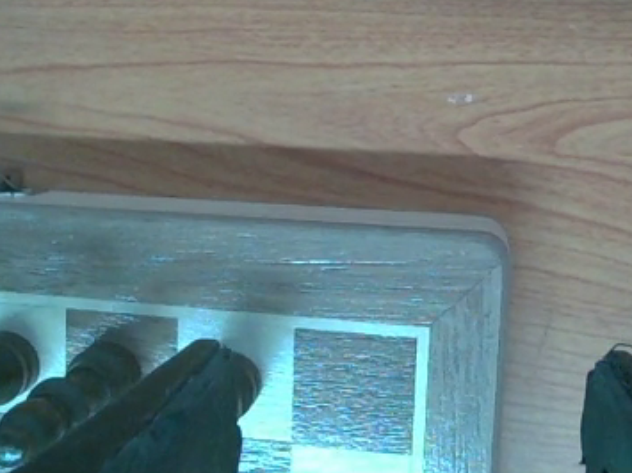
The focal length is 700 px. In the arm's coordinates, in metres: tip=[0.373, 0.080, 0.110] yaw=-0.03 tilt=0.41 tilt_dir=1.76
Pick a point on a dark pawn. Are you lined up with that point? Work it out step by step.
Dark pawn: pixel (100, 372)
Where the gripper would land: (447, 265)
Error right in the picture ≈ -0.082 m
Error up in the picture ≈ -0.026 m
Picture right, in the arm's axes = (cos(yaw), sin(yaw)) = (cos(-0.03), sin(-0.03)) = (1.000, -0.030)
Picture up, in the arm's axes = (-sin(yaw), cos(yaw)) = (0.030, 1.000)
Move = error right × picture right + error up × picture up = -0.082 × (1.000, -0.030) + (-0.026) × (0.030, 1.000) = (-0.083, -0.024) m
Goal = tip + move = (0.373, 0.080) + (-0.083, -0.024) = (0.290, 0.056) m
Length of the move = √((-0.083)² + (-0.024)²) = 0.086 m
Lined up (within 0.02 m)? 0.086 ≥ 0.02, so no
